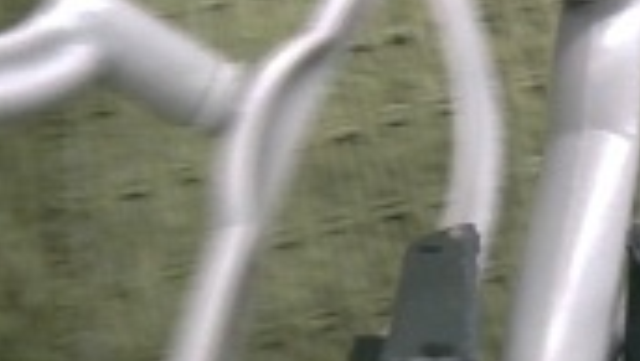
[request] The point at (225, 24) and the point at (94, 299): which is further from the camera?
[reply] Of the point at (225, 24) and the point at (94, 299), the one with the larger depth is the point at (225, 24).
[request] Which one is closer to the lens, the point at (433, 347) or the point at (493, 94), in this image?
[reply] Comparing the point at (433, 347) and the point at (493, 94), the smaller distance from the camera belongs to the point at (433, 347).
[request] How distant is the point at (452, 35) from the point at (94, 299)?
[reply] The real-world distance between the point at (94, 299) and the point at (452, 35) is approximately 0.114 meters.
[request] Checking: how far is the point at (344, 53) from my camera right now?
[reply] Along the camera's viewing axis, the point at (344, 53) is 0.226 meters out.
